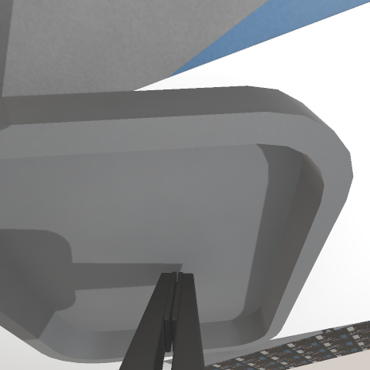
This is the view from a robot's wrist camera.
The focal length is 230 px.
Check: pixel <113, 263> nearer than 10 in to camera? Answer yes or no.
yes
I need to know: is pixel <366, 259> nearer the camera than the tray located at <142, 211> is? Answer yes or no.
no
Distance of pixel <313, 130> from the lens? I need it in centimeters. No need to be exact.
Maybe 5 cm.
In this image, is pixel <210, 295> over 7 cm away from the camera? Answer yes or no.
yes
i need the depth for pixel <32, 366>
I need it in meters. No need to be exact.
Roughly 0.19 m from the viewpoint.
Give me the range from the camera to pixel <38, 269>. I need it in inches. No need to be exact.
Looks like 4 in.
